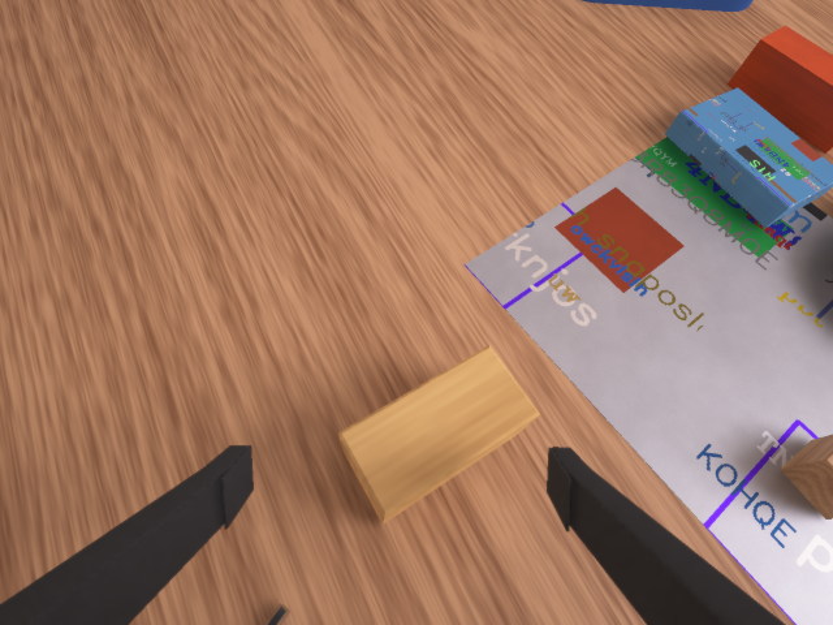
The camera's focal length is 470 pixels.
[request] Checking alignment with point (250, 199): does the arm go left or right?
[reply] left
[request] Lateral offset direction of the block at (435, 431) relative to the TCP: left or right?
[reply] right
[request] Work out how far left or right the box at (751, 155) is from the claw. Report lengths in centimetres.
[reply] 22.0 cm to the right
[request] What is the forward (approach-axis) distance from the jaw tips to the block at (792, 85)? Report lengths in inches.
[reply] 8.1 in
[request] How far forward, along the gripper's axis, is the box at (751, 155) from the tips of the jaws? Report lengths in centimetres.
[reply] 16.3 cm
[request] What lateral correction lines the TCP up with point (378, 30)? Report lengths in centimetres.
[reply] 2.7 cm to the left
